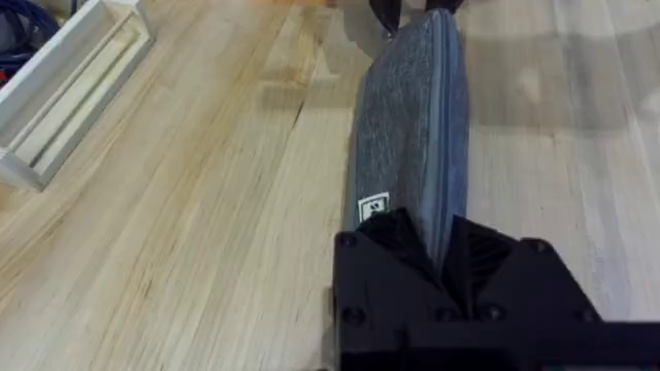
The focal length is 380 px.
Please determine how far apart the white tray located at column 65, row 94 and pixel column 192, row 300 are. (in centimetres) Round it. 22 centimetres
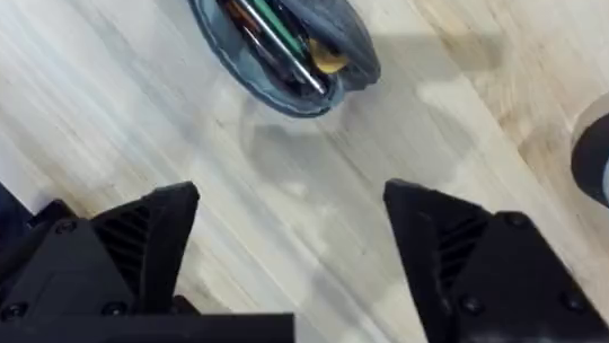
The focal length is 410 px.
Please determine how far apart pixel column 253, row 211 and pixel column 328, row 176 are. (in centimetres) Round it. 9 centimetres
